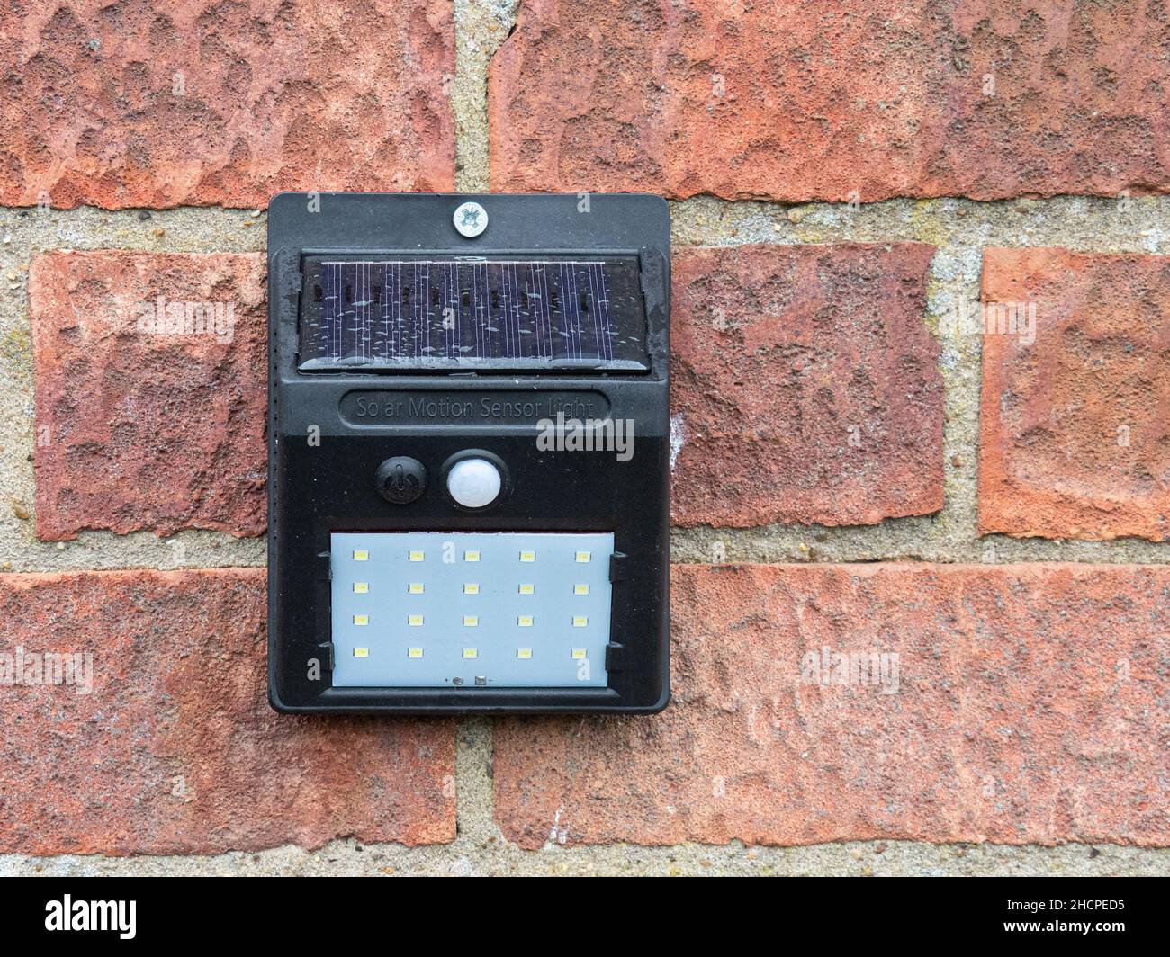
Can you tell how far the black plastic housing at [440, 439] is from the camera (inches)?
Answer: Maybe 12.6 inches.
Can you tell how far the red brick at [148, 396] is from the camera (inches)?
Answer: Maybe 13.5 inches.
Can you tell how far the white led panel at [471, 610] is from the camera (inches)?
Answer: Maybe 12.9 inches.
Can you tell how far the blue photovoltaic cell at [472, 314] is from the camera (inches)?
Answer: Maybe 12.7 inches.
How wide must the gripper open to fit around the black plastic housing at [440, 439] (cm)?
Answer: Something like 9.2 centimetres.
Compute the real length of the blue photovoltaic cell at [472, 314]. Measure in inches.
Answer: 3.1 inches or so.
